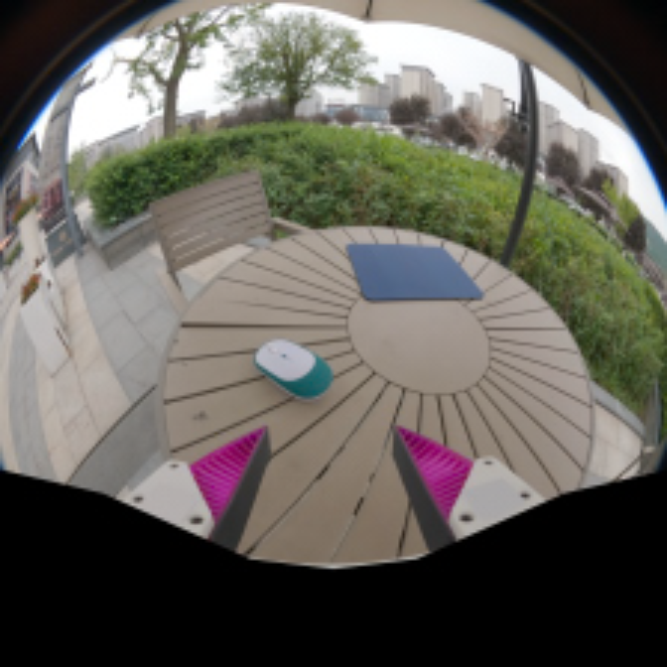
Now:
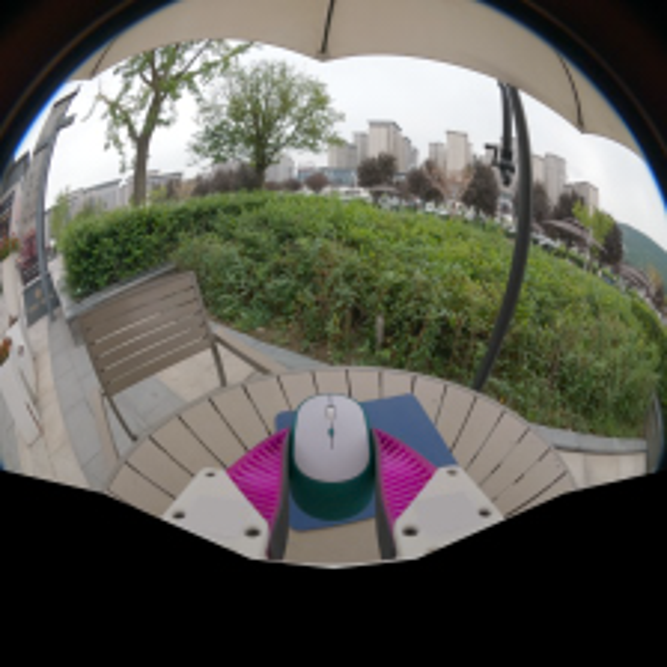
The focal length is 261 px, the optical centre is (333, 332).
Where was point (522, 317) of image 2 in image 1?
[537, 247]
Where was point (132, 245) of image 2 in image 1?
[168, 172]
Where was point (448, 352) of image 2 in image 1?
hidden
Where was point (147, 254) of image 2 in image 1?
[183, 180]
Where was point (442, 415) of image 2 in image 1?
[465, 260]
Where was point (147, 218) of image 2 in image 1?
[183, 147]
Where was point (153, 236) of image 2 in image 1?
[189, 163]
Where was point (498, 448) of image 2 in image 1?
[507, 290]
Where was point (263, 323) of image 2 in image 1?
hidden
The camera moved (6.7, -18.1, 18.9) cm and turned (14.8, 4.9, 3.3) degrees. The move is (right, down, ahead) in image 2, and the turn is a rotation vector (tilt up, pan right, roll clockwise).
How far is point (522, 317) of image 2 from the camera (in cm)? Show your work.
Match in image 1: (537, 247)
Lens distortion: too large to triangulate
Estimated depth ≈ 125.1 cm
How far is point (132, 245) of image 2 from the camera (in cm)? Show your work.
Match in image 1: (168, 172)
Lens distortion: too large to triangulate
Estimated depth ≈ 218.7 cm
